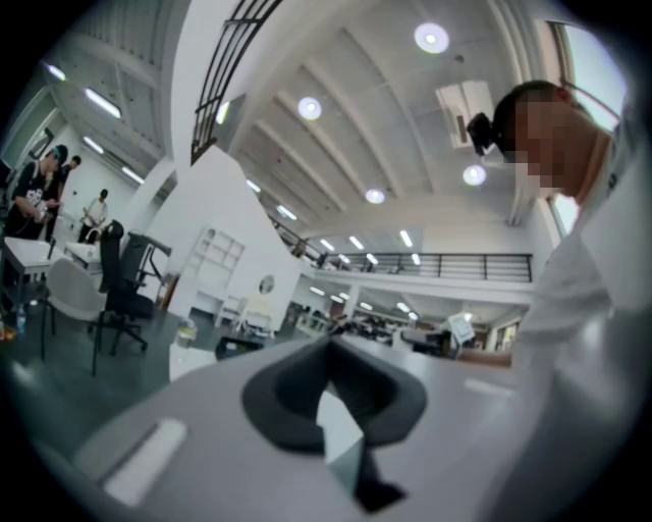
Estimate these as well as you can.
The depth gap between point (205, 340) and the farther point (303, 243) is 5.08 meters.
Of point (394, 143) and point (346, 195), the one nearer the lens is point (394, 143).
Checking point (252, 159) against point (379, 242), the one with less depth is point (252, 159).
